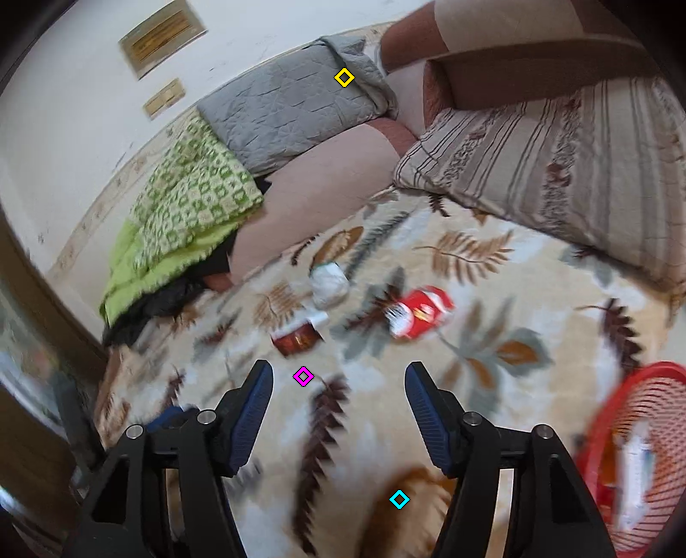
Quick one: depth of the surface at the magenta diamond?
It's about 36.4 centimetres away.

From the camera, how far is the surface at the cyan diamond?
19.0 centimetres from the camera.

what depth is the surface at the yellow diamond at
I'd say 63.8 centimetres.

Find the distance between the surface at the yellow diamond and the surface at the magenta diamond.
Best guess: 87.5 centimetres.

